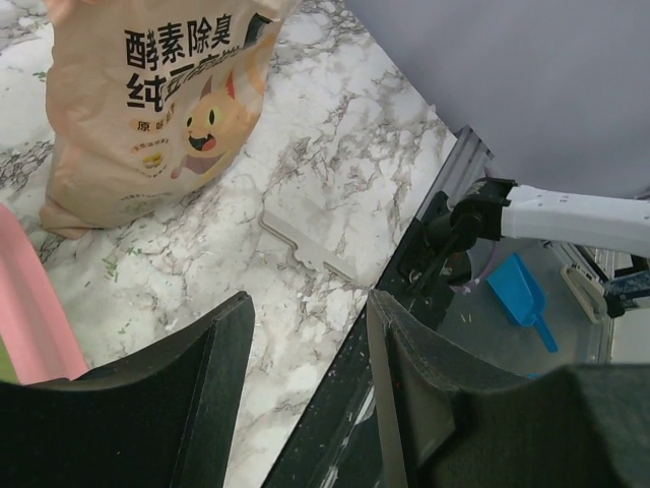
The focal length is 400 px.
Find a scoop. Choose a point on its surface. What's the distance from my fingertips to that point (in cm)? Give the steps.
Where the fingertips would meet: at (309, 299), depth ≈ 14.9 cm
Scoop: at (522, 297), depth ≈ 74.5 cm
Ahead = object depth − fingertip depth = 74.5 − 14.9 = 59.6 cm
Right of the fingertips ≈ 37.2 cm
Down from the fingertips ≈ 7.2 cm
Total distance = √(ahead² + right² + down²) = √(59.6² + 37.2² + 7.2²) = 70.6 cm
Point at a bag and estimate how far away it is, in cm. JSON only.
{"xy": [156, 81], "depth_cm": 25.2}
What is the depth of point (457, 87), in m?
0.766
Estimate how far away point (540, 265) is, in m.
0.820
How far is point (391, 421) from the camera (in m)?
0.095
